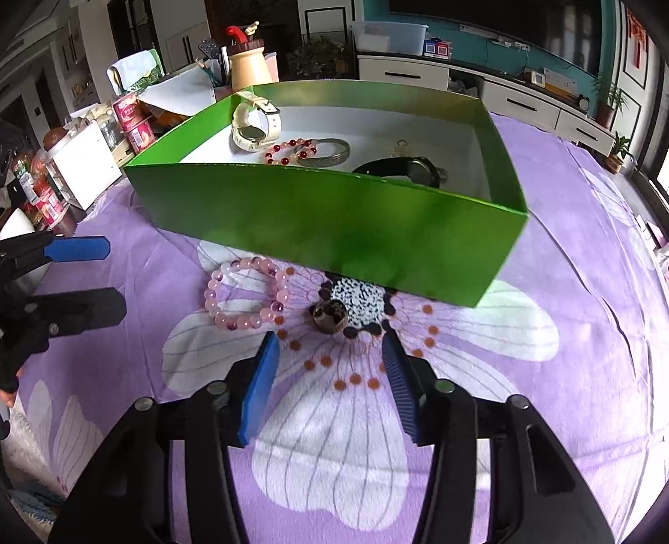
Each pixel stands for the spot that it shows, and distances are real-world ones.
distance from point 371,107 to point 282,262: 20.4 cm.
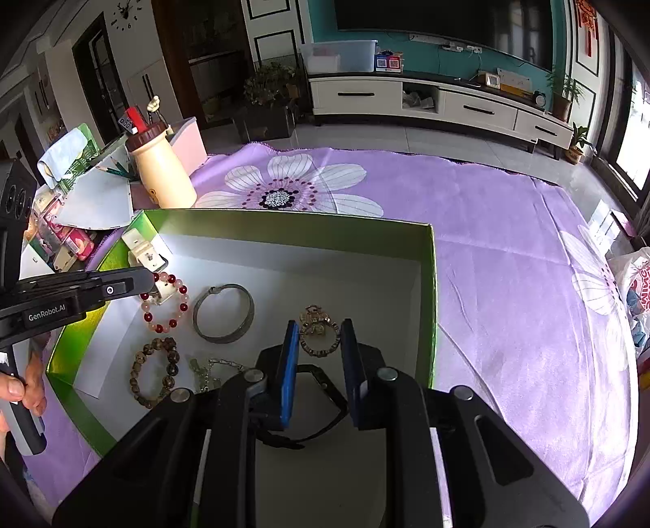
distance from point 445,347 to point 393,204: 17.5 cm.
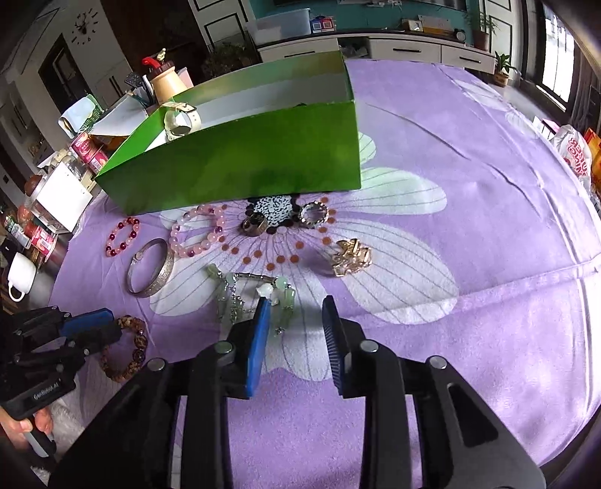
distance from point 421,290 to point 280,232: 10.5 cm.
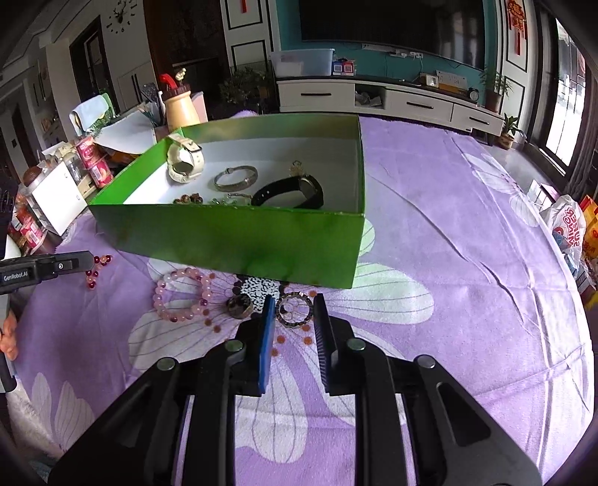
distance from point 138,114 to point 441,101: 195.1 cm.
